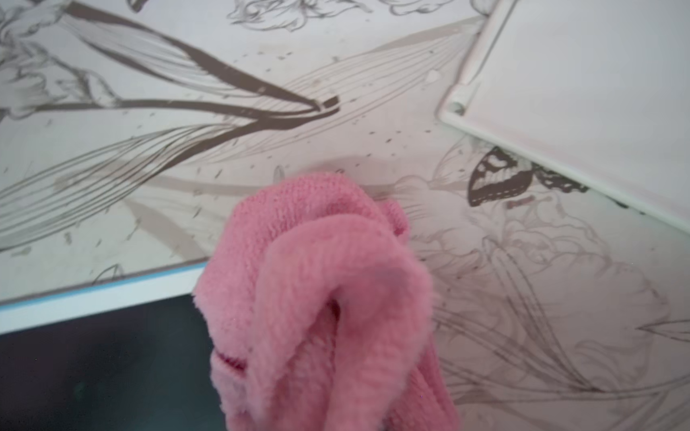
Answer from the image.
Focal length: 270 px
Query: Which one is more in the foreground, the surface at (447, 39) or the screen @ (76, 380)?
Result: the screen @ (76, 380)
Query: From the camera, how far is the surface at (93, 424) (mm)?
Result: 100 mm
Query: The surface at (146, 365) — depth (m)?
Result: 0.107 m
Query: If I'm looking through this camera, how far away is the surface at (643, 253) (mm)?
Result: 120 mm
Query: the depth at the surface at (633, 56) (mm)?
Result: 149 mm
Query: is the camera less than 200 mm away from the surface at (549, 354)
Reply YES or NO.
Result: YES
